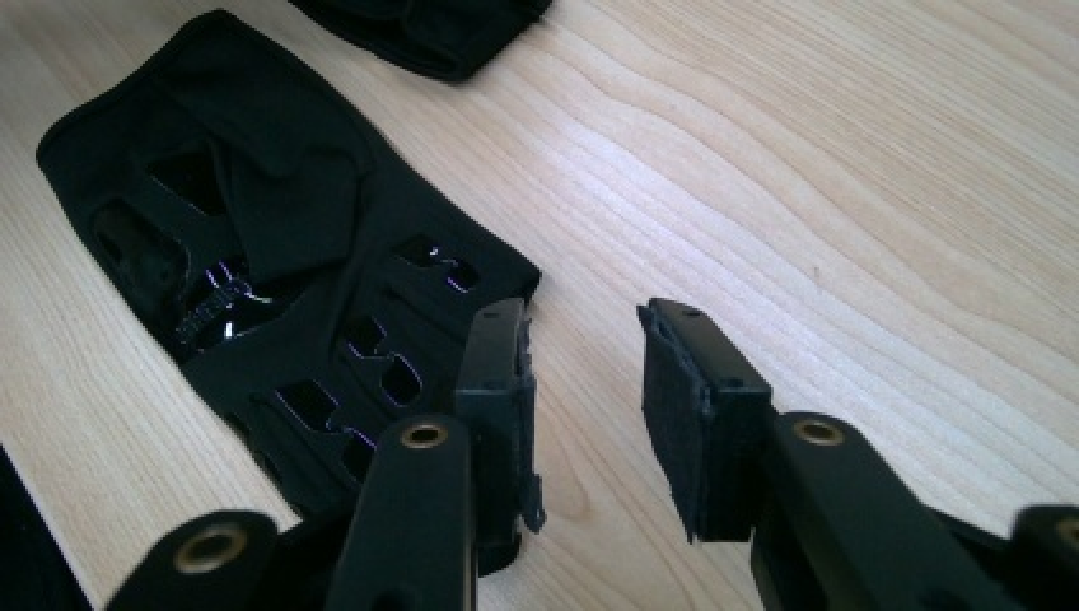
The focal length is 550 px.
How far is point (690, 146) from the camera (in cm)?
19.2
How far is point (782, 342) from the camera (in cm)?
16.7
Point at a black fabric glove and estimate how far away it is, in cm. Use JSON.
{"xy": [301, 268], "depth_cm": 17.8}
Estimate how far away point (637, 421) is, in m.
0.162
